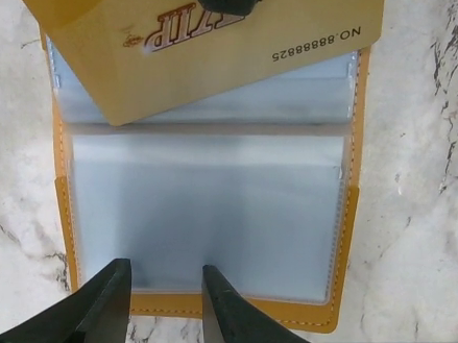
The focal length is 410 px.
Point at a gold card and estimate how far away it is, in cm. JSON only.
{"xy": [131, 31], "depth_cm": 10.5}
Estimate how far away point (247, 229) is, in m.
0.14
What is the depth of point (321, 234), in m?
0.14
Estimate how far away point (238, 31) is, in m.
0.11
